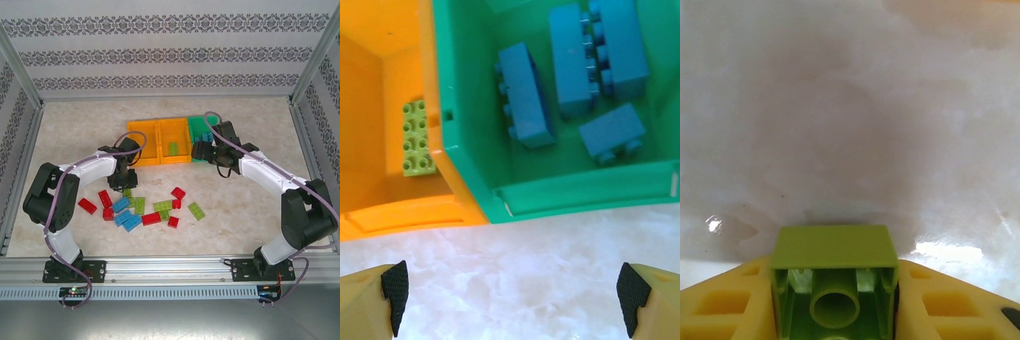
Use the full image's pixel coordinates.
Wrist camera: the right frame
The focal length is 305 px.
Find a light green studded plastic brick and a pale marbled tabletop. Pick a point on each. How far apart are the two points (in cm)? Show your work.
Light green studded plastic brick: at (834, 246), depth ≈ 8.1 cm
Pale marbled tabletop: at (823, 93), depth ≈ 8.5 cm
Offset across the image ≈ 4.2 cm
Depth offset = 8.5 − 8.1 = 0.4 cm
Total distance = √(offset across the image² + depth offset²) = √(4.2² + 0.4²) = 4.2 cm
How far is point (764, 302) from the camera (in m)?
0.066
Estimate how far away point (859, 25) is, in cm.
7.9
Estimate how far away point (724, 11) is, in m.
0.077
